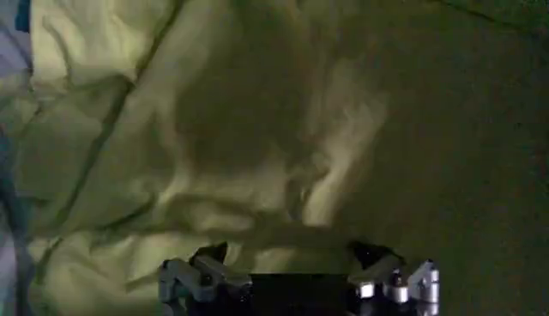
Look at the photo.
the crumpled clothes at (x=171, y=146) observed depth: 0.19 m
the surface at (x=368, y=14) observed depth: 0.18 m
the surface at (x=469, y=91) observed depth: 0.17 m
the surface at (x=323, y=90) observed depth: 0.18 m
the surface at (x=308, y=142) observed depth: 0.18 m
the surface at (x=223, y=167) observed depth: 0.18 m
